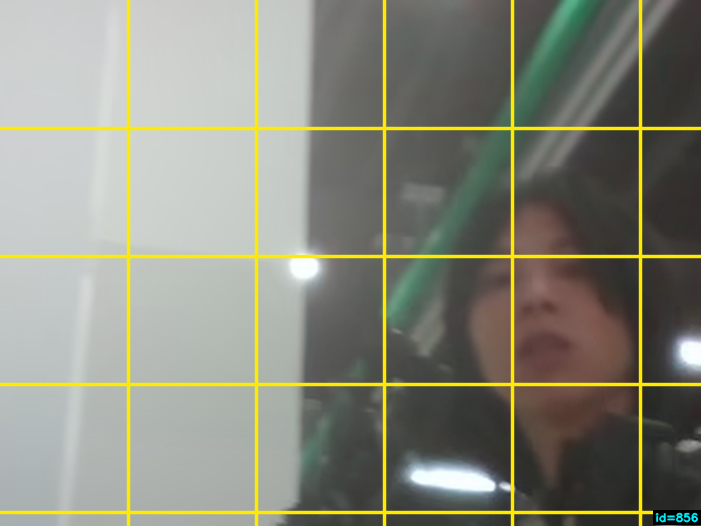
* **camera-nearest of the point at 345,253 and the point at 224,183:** the point at 224,183
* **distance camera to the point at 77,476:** 2.15 m
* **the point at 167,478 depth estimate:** 2.19 m
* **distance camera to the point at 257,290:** 2.41 m
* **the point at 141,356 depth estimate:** 2.29 m
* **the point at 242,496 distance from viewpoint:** 2.21 m
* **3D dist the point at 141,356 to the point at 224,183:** 0.41 m
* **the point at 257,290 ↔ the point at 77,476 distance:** 0.49 m
